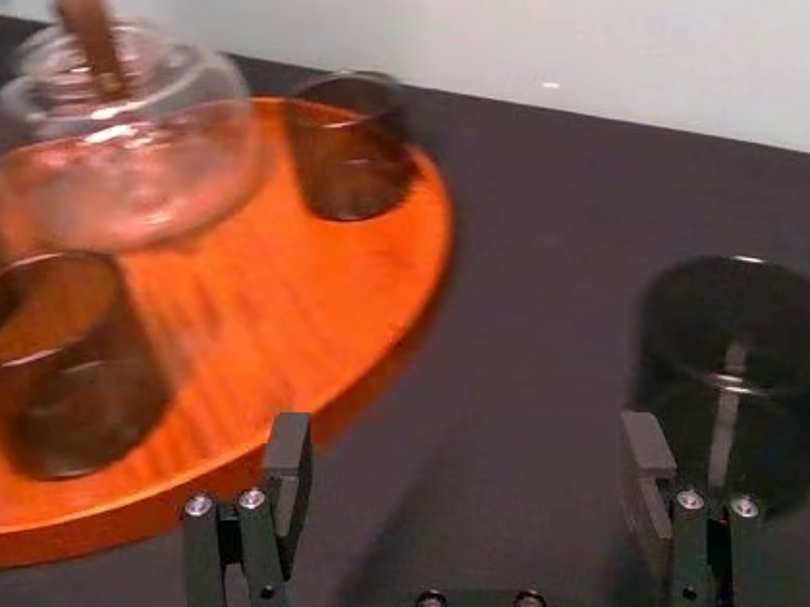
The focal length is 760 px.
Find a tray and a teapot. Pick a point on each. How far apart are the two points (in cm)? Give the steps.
Tray: pixel (297, 291), depth ≈ 35.6 cm
Teapot: pixel (118, 149), depth ≈ 36.4 cm
Gap in the image plane ≈ 11.1 cm
Depth gap = 36.4 - 35.6 = 0.8 cm
Straight-line distance = sqrt(gap in the image plane^2 + depth gap^2) = sqrt(11.1^2 + 0.8^2) = 11.1 cm
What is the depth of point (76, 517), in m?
0.24
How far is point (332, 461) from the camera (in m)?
0.28
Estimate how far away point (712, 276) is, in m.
0.26
